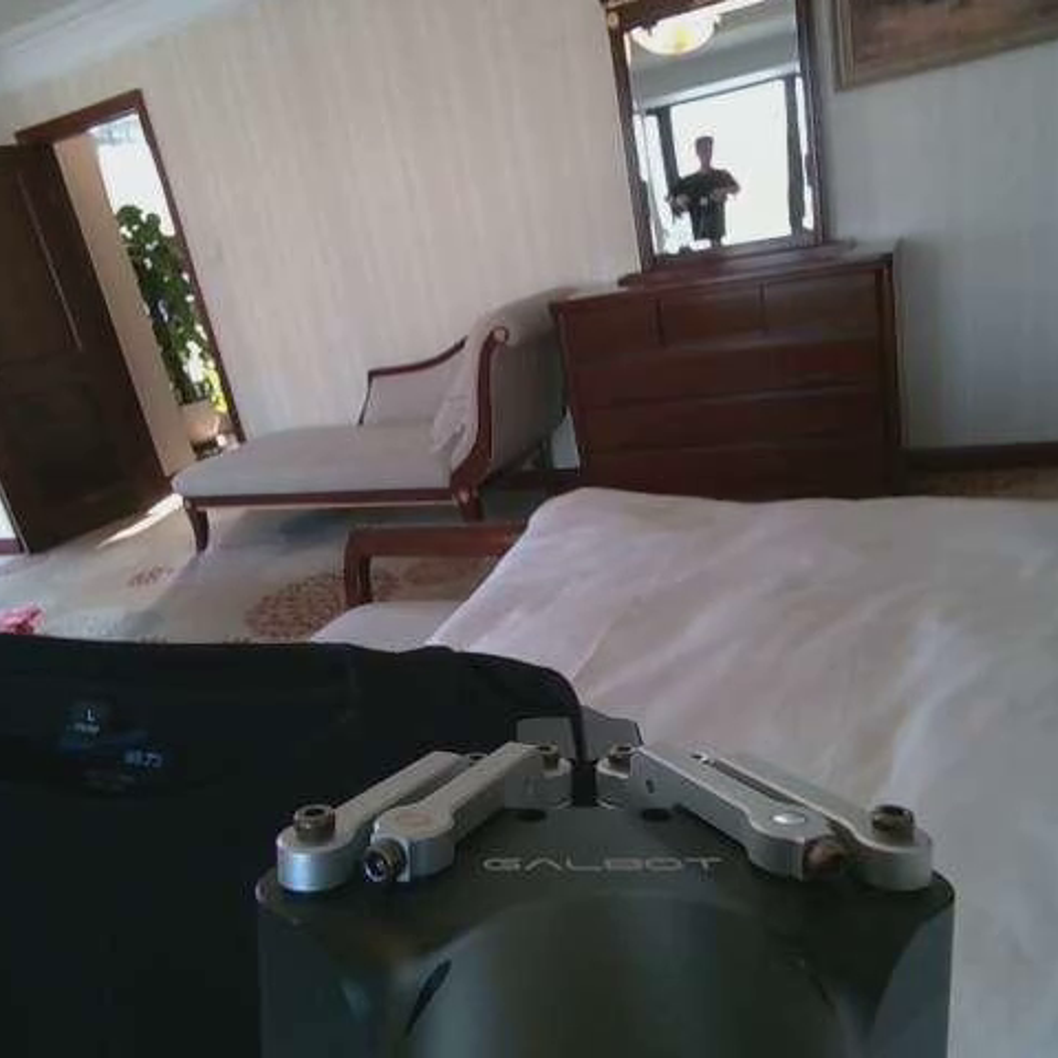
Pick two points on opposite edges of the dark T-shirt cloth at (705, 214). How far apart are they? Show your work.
True span ~ 23.0 cm
Edges: (705, 173), (705, 239)
Apparent span = 239 - 173 = 66 px
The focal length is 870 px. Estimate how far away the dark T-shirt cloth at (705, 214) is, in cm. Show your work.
Distance from the camera = focal length * true span / apparent span = 870 * 23.0 / 66 = 303.2 cm
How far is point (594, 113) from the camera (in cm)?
321.3
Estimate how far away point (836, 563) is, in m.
1.254
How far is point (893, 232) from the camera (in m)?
2.972
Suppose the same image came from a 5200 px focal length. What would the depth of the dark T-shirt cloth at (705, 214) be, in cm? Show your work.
Distance from the camera = focal length * true span / apparent span = 5200 * 23.0 / 66 = 1812.1 cm
